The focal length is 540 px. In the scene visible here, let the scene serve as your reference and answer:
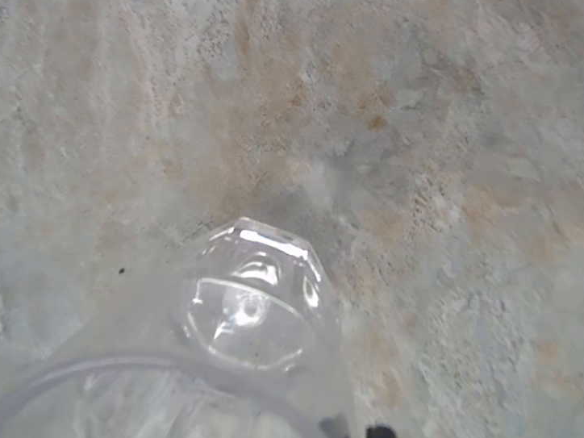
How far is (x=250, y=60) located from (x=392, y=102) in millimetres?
48

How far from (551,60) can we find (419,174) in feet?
0.173

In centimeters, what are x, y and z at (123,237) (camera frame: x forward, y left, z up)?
(18.9, 5.4, -0.4)

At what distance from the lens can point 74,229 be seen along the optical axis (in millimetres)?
192

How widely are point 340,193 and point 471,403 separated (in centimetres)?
7.5

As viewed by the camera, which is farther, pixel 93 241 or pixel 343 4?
pixel 93 241

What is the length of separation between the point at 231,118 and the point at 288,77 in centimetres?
2.2

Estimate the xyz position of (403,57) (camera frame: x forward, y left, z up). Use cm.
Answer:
(16.5, -3.5, 4.8)

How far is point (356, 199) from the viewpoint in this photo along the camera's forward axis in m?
0.173

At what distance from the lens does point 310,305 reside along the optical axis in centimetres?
17.8

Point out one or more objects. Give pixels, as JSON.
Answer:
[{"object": "small clear translucent tumbler", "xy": [200, 421]}]

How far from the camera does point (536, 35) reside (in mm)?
157

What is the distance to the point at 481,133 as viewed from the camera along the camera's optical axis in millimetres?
163

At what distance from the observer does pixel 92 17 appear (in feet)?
0.598

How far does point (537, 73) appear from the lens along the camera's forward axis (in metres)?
0.158

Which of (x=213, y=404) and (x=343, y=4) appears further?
(x=213, y=404)

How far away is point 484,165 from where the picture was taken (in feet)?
0.540
